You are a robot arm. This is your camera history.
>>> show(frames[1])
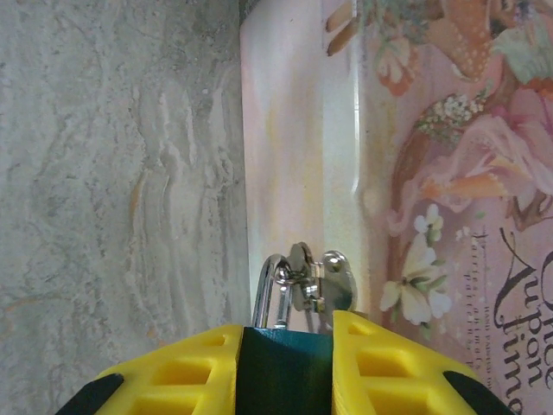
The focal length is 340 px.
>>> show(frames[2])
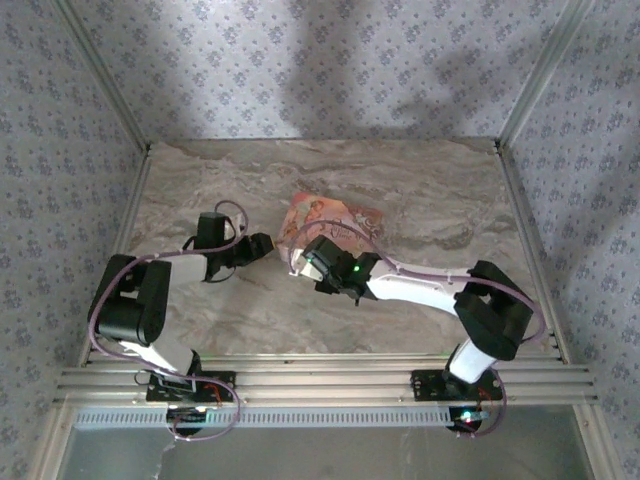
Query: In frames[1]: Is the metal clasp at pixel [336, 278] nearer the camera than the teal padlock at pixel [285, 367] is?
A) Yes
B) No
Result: B
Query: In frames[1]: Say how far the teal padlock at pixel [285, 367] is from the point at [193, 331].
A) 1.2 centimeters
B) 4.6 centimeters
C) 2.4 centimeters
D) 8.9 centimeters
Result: D
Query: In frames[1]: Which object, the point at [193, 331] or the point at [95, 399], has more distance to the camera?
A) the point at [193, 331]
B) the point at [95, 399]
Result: A
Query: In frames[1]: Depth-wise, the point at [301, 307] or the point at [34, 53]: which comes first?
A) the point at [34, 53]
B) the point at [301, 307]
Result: B
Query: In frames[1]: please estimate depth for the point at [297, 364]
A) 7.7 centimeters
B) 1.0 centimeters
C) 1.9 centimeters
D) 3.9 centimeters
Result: A
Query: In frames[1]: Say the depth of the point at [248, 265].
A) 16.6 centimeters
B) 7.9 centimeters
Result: A
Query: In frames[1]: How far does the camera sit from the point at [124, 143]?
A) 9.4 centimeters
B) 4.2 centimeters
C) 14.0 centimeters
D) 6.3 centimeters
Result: C
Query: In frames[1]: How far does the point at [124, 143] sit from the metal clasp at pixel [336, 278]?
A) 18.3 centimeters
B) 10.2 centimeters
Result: B
